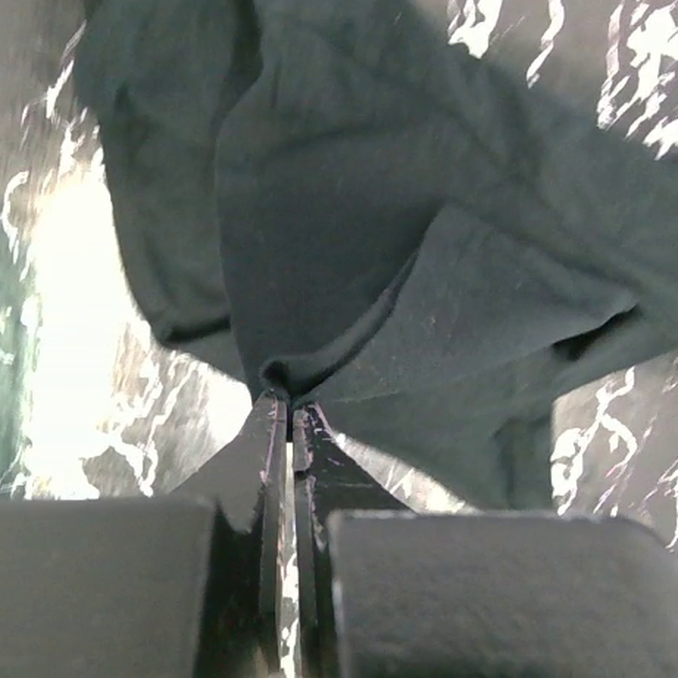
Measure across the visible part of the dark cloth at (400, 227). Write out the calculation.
True size ≈ 35.0 cm
Opposite edges: (76, 69), (659, 353)
Apparent size = √((659 - 76)² + (353 - 69)²) = 648 px
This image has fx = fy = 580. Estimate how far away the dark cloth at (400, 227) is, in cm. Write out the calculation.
Depth = focal length × true size / apparent size = 580 × 35.0 / 648 = 31.3 cm
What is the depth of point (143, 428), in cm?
31.1
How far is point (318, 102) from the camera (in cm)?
27.4
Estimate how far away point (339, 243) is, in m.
0.293
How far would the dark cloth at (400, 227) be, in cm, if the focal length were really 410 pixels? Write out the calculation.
Depth = focal length × true size / apparent size = 410 × 35.0 / 648 = 22.1 cm
